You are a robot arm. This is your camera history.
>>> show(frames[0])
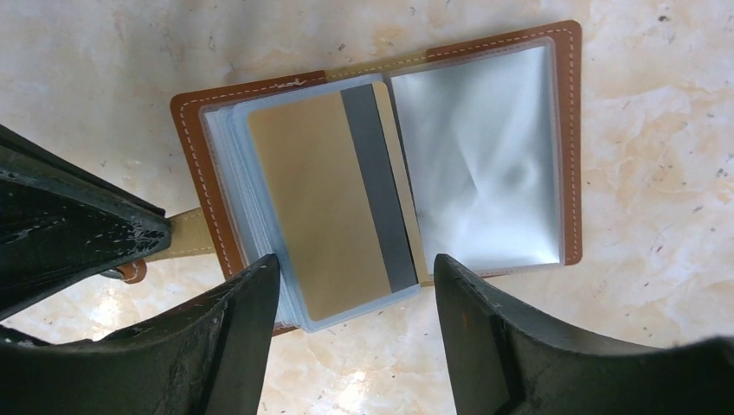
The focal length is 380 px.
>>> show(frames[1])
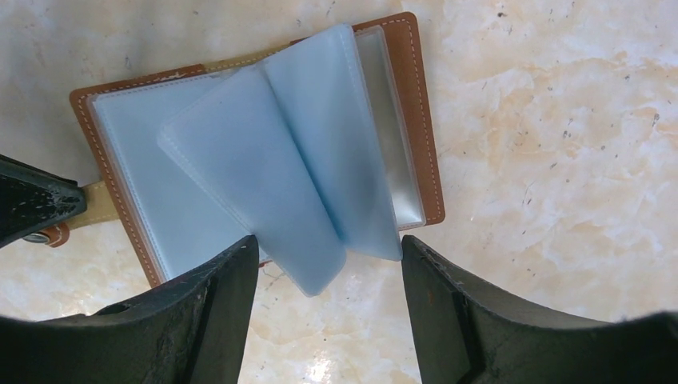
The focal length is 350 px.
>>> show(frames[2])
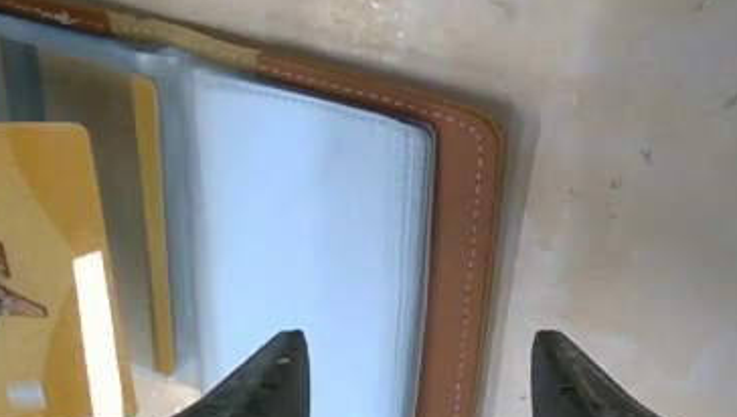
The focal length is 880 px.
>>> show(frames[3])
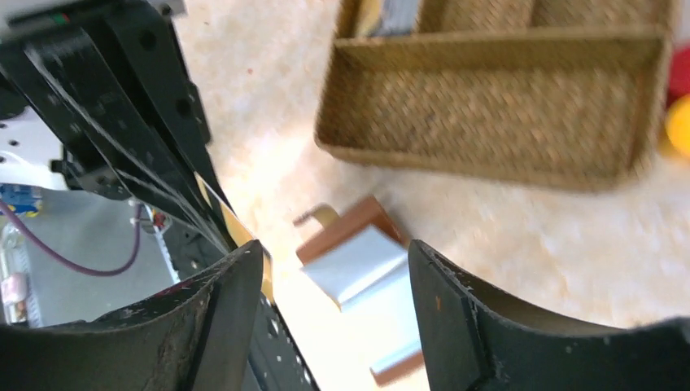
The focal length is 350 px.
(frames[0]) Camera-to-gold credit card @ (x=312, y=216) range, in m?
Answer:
about 0.144 m
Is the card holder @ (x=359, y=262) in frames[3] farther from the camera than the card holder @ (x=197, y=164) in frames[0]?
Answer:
yes
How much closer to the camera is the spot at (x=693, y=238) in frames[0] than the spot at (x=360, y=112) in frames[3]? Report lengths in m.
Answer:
0.202 m
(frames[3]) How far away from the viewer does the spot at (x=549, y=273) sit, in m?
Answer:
about 0.281 m
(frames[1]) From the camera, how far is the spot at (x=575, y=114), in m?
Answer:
about 0.186 m
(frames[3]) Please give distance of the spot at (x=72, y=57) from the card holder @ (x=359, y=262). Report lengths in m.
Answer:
about 0.255 m
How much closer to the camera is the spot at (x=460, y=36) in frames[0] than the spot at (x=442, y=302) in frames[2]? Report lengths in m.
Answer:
0.034 m
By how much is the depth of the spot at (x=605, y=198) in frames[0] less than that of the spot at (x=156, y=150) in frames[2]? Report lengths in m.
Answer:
0.040 m
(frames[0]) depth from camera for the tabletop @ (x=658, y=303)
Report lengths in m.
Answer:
about 0.184 m
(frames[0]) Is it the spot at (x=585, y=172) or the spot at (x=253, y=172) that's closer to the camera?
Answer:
the spot at (x=253, y=172)
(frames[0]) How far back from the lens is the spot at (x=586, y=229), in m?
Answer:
about 0.174 m
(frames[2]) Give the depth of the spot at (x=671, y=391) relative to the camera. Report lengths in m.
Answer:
about 0.173 m
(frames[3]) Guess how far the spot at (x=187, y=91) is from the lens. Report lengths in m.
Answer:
about 0.170 m
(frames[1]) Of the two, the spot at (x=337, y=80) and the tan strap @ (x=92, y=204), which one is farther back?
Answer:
the tan strap @ (x=92, y=204)
